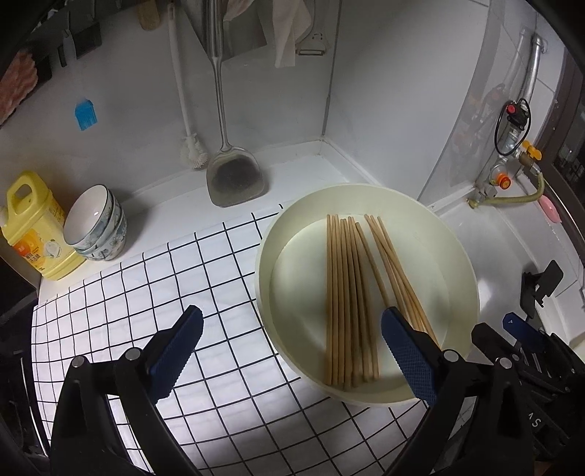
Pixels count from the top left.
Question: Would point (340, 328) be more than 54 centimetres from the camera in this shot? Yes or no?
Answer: No

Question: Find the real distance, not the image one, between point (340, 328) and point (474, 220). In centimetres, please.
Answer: 44.8 centimetres

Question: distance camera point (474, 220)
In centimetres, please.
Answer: 41.4 centimetres

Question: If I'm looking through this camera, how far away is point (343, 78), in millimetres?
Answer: 334 millimetres

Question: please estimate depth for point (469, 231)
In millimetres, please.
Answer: 393 millimetres

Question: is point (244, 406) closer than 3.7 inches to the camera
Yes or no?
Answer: No

